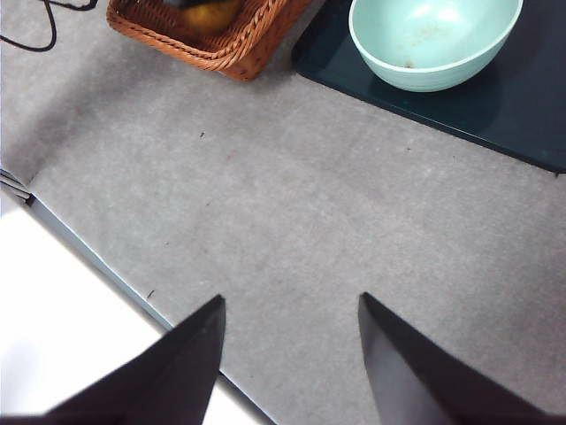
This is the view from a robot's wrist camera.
In the wrist camera image, what side-to-side and up-down translation aligns the tool tip with the bowl seen at (432, 39), in centimetres? Round it.
Move 12 cm right and 9 cm up.

In the wrist camera image, what side-to-side and up-down translation aligns the tool tip with the basket seen at (239, 48), in centimetres? Round it.
Move 4 cm left and 8 cm up.

how far till the fingertips are even with the basket seen at (239, 48)
Measure in centimetres. Round it.
26 cm forward.

From the tips of the fingers, how far forward along the approach axis is the bowl seen at (432, 39), in centimetres? Round it.
Estimated 27 cm.

